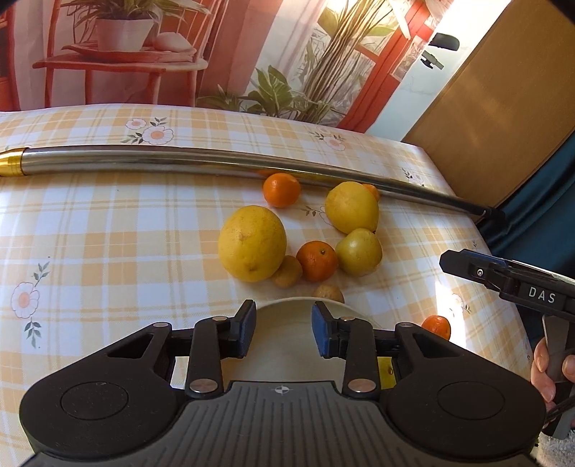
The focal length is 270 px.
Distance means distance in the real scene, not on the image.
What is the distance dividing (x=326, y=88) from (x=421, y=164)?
313 millimetres

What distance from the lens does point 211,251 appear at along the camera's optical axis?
227mm

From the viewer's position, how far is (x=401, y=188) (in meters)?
0.364

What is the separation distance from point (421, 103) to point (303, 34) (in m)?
0.739

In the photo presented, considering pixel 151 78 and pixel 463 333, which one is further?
pixel 151 78

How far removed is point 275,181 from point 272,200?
0.019 meters

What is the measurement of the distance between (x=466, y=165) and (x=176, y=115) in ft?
2.113

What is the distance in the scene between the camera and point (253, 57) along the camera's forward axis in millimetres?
518

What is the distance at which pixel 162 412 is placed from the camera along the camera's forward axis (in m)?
0.047

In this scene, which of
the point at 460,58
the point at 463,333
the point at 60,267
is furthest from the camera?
the point at 460,58

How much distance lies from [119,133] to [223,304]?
0.237m

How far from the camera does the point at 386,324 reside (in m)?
0.254

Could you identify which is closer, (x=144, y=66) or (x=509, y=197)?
(x=144, y=66)

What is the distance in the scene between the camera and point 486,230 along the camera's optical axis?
609 millimetres

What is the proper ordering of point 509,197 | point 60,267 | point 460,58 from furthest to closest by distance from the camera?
1. point 460,58
2. point 509,197
3. point 60,267

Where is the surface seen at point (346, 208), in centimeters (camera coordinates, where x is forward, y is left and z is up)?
(26.4, -6.4, 3.6)

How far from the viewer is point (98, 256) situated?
18.3 centimetres

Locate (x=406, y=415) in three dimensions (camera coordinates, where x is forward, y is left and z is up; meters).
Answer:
(0.046, -0.028, -0.038)

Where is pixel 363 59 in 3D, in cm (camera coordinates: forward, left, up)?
(53.4, -20.2, 46.0)

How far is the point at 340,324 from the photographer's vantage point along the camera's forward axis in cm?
10.9

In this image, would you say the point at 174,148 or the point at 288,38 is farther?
the point at 288,38

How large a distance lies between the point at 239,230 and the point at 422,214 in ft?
1.079

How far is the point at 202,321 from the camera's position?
3.90 inches
